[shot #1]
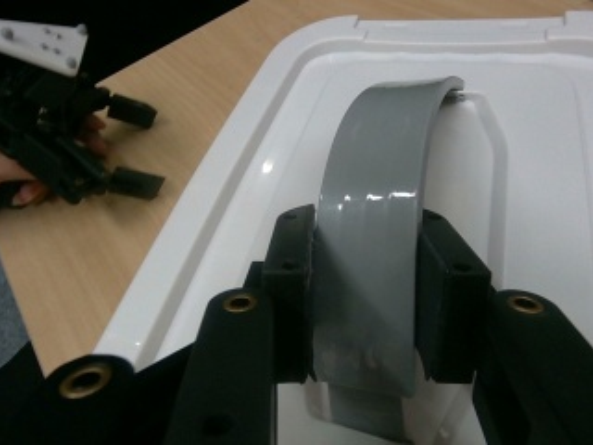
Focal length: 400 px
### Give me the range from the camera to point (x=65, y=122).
That's 0.314m.

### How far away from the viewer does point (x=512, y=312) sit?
The depth is 0.067m.

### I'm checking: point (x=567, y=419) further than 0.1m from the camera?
no

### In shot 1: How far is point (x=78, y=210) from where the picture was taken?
Its depth is about 0.358m.

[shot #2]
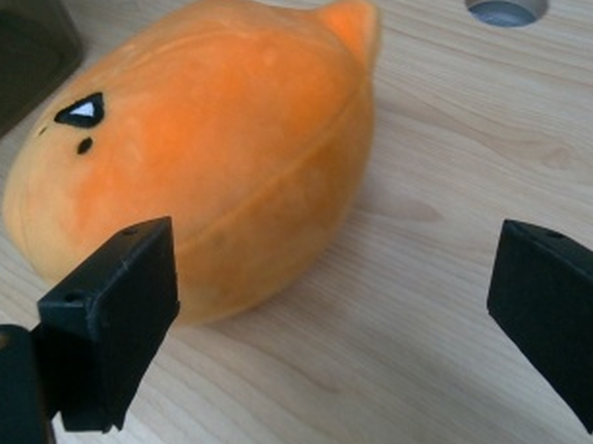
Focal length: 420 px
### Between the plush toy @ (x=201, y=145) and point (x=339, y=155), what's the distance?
Approximately 0.049m.

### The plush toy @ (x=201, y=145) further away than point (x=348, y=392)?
no

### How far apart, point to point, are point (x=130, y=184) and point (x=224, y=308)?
Estimated: 0.061m.

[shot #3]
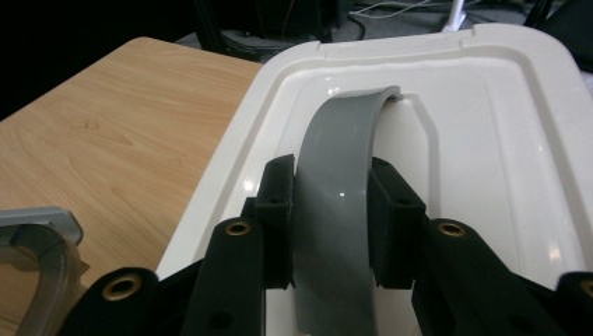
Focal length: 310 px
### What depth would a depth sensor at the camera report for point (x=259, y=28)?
About 1.415m from the camera.

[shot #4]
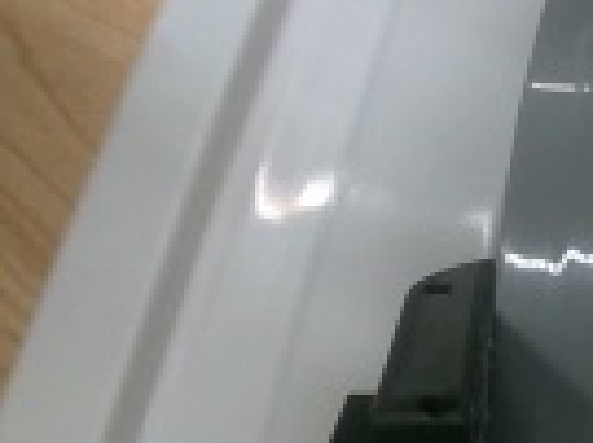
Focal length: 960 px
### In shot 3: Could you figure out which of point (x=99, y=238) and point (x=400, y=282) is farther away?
Point (x=99, y=238).

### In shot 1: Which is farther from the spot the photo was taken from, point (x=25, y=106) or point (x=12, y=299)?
Point (x=12, y=299), it's more distant.

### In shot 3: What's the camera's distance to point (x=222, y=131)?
It's 0.350m away.

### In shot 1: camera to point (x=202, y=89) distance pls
It's about 0.427m away.

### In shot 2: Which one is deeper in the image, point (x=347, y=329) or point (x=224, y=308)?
I'd go with point (x=347, y=329).

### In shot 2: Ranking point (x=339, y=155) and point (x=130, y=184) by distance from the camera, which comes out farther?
Point (x=339, y=155), I'd say.

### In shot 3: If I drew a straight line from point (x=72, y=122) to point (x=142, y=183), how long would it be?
roughly 0.183m

